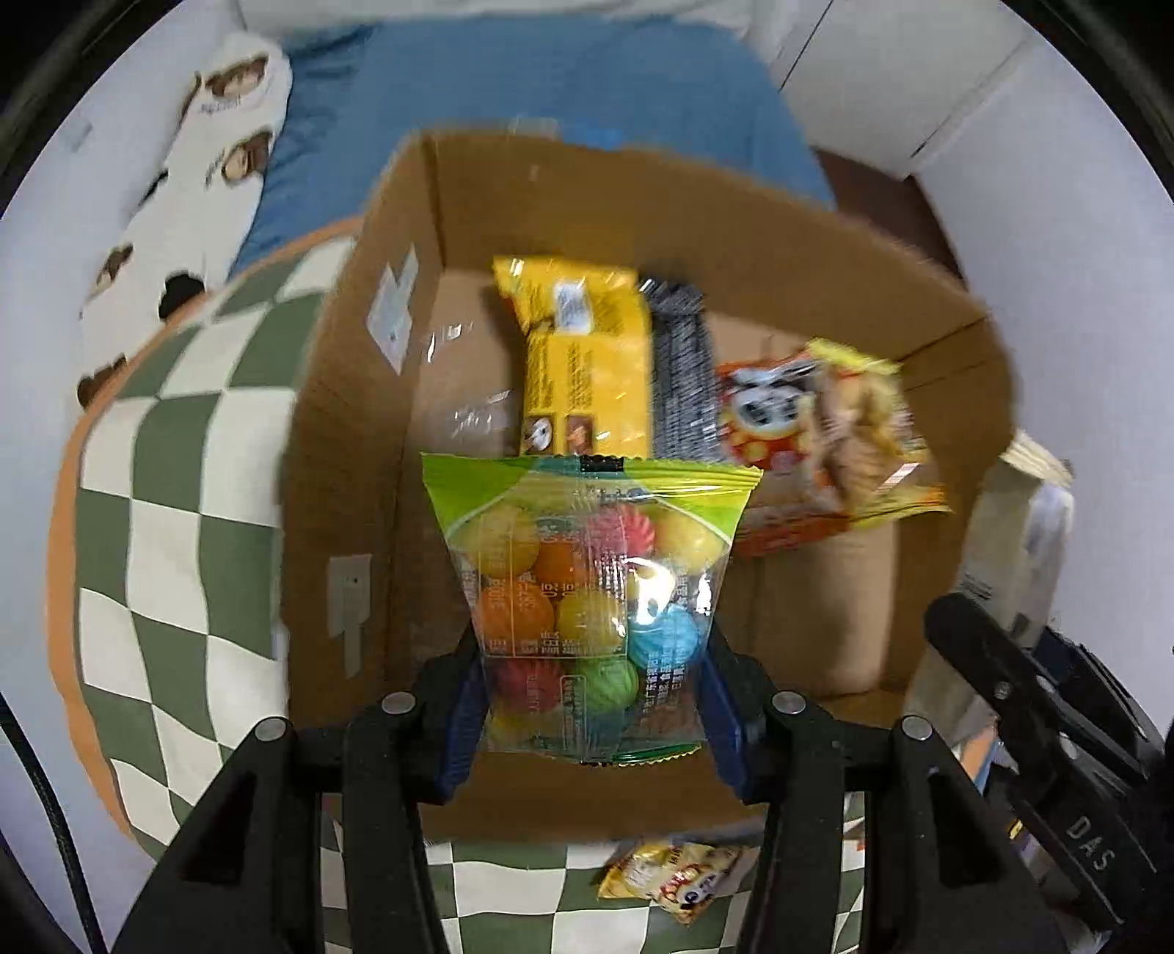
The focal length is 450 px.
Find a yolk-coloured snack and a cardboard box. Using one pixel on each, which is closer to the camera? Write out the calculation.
Yolk-coloured snack: pixel (499, 541), depth ~ 9.2 cm
Cardboard box: pixel (829, 614), depth ~ 25.9 cm
Comparison: 9.2 < 25.9
Closer to the camera: yolk-coloured snack
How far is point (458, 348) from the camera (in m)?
0.233
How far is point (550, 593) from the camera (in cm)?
9.1
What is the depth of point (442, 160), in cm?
14.6
